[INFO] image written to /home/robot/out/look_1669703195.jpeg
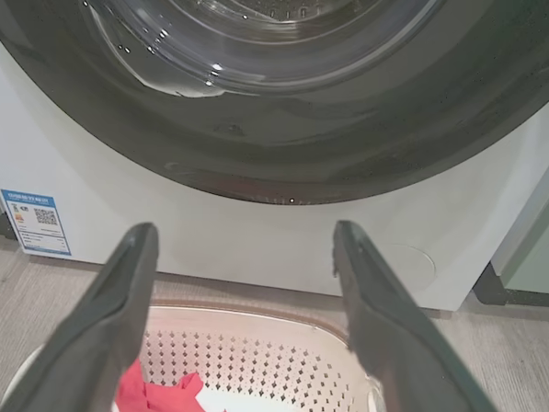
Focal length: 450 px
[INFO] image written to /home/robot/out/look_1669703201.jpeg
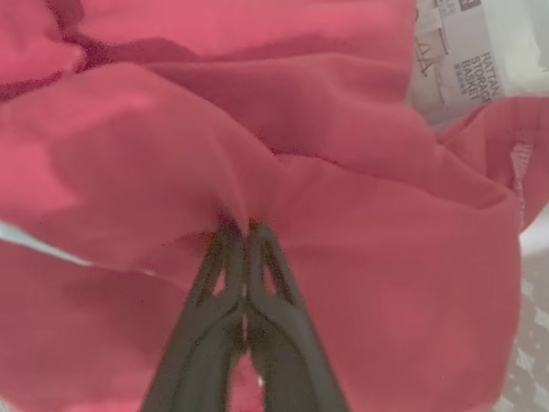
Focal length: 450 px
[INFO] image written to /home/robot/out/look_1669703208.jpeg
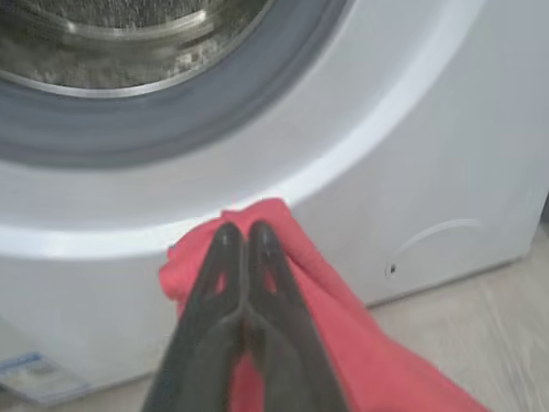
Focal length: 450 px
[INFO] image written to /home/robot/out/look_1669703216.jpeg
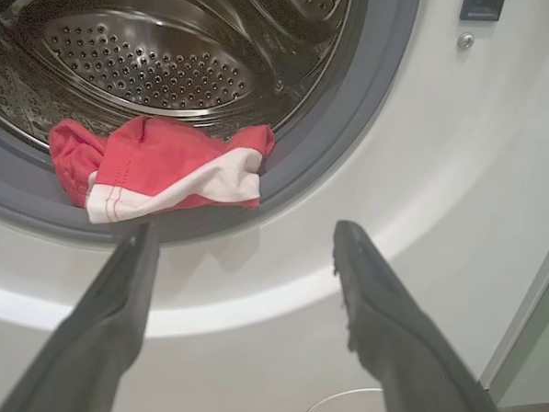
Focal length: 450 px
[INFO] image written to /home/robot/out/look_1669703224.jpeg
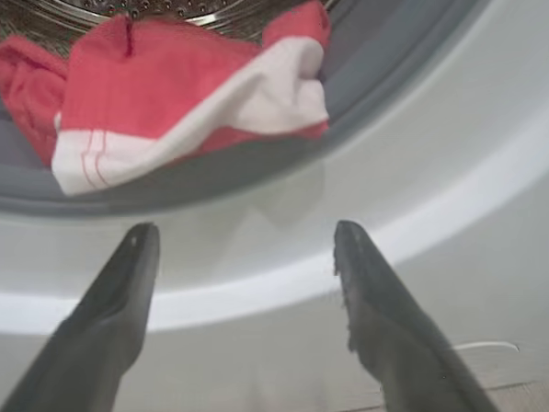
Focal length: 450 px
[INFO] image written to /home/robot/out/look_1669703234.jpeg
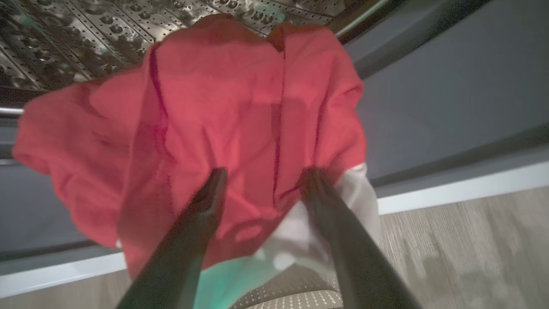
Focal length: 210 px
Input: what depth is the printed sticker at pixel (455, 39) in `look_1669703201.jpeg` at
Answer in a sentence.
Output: I'd estimate 182 mm.
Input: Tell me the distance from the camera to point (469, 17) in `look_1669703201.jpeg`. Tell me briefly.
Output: About 179 mm from the camera.
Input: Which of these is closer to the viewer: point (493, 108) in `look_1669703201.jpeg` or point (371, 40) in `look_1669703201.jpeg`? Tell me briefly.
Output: Looks like point (371, 40) in `look_1669703201.jpeg`.
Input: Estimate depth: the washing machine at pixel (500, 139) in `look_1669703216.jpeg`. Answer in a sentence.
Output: The camera is 276 mm from the washing machine at pixel (500, 139) in `look_1669703216.jpeg`.
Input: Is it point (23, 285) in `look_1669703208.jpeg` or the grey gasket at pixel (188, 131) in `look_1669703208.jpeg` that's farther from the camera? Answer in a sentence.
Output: It would be point (23, 285) in `look_1669703208.jpeg`.
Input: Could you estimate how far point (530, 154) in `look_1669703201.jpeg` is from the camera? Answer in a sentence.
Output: Its depth is about 181 mm.
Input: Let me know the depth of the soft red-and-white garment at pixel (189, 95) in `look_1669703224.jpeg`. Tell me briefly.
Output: Maybe 172 mm.
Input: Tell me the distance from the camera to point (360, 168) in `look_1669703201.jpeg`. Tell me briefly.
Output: Approximately 136 mm.
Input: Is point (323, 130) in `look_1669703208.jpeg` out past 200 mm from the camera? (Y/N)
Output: Y
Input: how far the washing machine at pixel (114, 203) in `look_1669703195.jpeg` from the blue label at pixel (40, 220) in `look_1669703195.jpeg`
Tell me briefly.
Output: About 117 mm apart.
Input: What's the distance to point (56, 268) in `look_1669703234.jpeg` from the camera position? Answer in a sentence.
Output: Its depth is about 163 mm.
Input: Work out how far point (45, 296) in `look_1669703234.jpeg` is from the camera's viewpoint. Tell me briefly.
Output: 408 mm.
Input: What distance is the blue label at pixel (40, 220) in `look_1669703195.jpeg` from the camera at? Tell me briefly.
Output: Depth: 570 mm.
